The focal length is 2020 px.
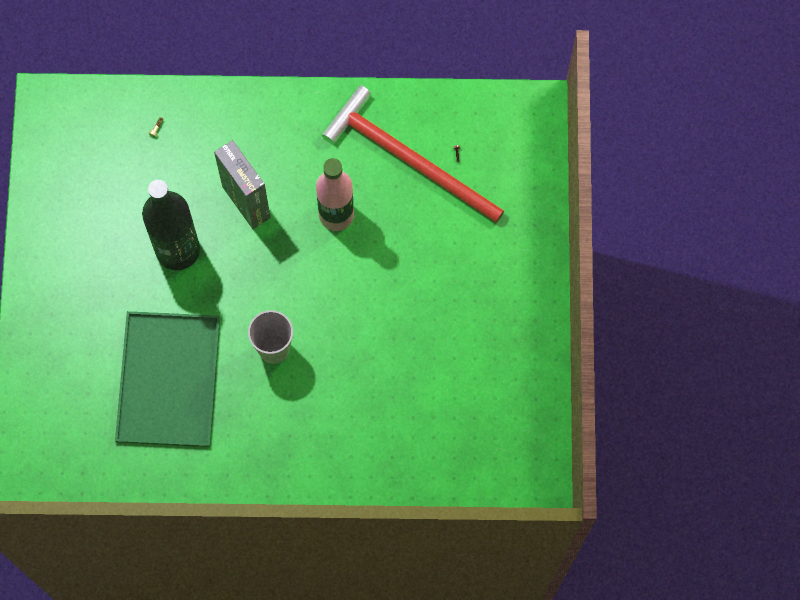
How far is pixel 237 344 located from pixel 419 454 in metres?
0.355

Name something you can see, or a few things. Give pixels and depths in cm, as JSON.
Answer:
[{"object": "tray", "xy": [167, 379], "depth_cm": 334.4}]

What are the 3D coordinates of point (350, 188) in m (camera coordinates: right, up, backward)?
(-0.081, 0.182, -3.290)

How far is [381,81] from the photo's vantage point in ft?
11.484

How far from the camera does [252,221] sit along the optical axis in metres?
3.384

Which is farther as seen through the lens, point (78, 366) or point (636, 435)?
point (636, 435)

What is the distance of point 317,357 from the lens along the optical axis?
132.25 inches

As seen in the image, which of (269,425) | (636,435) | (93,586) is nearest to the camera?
(269,425)

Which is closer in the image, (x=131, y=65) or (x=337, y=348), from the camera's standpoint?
(x=337, y=348)

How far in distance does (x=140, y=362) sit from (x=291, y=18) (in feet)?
4.562

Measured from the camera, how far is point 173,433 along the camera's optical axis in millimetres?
3318

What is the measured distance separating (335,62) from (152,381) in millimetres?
1350

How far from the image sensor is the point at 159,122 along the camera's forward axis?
3465mm

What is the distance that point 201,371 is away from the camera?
334.8cm

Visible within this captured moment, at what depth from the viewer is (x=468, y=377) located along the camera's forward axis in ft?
10.993

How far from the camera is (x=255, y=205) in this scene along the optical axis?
10.910ft

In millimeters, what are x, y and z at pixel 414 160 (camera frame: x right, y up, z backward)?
(25, 237, -3433)

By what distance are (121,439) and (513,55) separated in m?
1.585
